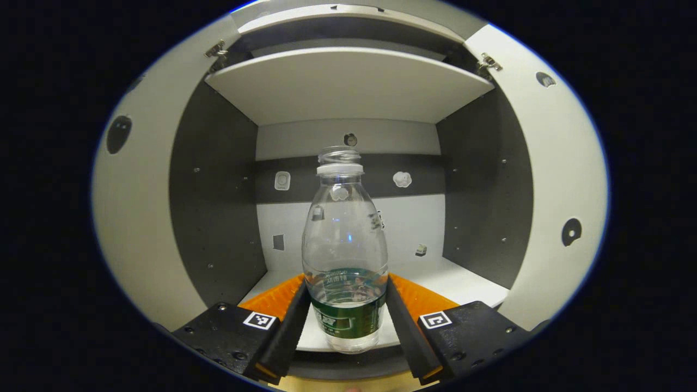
Prompt: What's the straight distance from the bottle seen at [345, 256] over to the surface at [321, 318]? Answer in cm.
Response: Approximately 7.0 centimeters.

Prompt: What's the straight distance from the surface at [341, 227] over to the surface at [364, 292]? Answer in cm.
Response: Approximately 5.4 centimeters.

Prompt: What's the straight distance from the surface at [234, 206] over to the surface at [427, 203]? Answer in cm.
Response: Approximately 45.0 centimeters.

Prompt: What's the straight distance from the surface at [470, 89] over to the surface at [360, 238]? Answer in cm.
Response: Approximately 37.7 centimeters.

Prompt: Which one is closer to the lens, the surface at [427, 203] or the surface at [360, 238], in this image?
Response: The surface at [360, 238].

Prompt: What's the depth of the surface at [234, 206] in this frame? Answer in cm.
Response: Approximately 28.4 centimeters.

Prompt: What's the distance to the bottle seen at [345, 256] from the camera position? Answer in cm.
Response: Approximately 10.1 centimeters.

